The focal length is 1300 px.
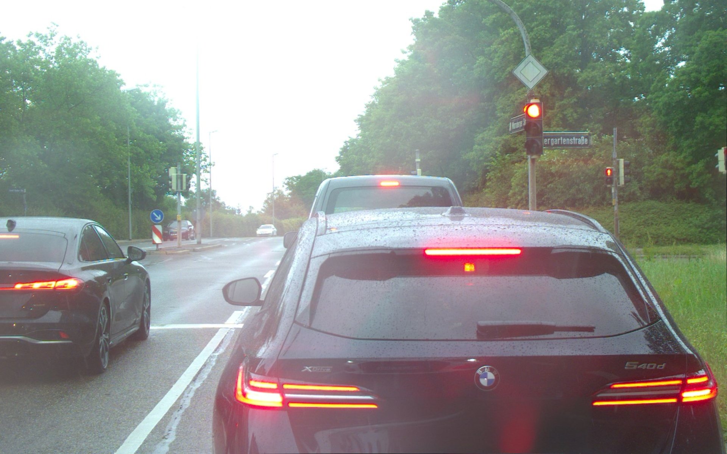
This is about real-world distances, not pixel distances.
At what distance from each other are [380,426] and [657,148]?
4861 centimetres

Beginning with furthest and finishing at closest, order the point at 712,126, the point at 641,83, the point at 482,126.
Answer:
the point at 482,126
the point at 641,83
the point at 712,126

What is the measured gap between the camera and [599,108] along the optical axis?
192 feet

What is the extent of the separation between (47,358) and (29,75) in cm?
6335

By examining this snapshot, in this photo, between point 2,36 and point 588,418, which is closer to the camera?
point 588,418

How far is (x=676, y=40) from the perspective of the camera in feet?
171

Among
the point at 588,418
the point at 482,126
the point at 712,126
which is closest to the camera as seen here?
the point at 588,418

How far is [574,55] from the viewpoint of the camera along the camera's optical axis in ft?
190

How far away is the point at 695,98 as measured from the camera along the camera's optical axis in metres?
48.1

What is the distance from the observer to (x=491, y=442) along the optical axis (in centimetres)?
414

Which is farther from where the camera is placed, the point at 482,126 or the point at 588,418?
the point at 482,126

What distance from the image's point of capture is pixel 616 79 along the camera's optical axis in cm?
5716

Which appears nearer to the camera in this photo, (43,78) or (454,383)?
(454,383)

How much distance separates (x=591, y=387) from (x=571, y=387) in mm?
68

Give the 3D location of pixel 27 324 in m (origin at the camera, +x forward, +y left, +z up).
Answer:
(11.06, 2.85, -0.86)

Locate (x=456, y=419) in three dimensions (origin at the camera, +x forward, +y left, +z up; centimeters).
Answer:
(418, -31, -63)

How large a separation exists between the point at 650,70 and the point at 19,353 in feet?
149

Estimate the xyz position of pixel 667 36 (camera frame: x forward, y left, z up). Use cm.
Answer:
(5261, -1243, 751)

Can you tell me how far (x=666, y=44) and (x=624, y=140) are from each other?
4.60m

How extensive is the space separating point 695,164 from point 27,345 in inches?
1612

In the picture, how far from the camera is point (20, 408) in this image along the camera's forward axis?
1047 centimetres

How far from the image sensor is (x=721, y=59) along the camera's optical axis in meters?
47.7

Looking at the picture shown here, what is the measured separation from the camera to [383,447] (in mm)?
4196
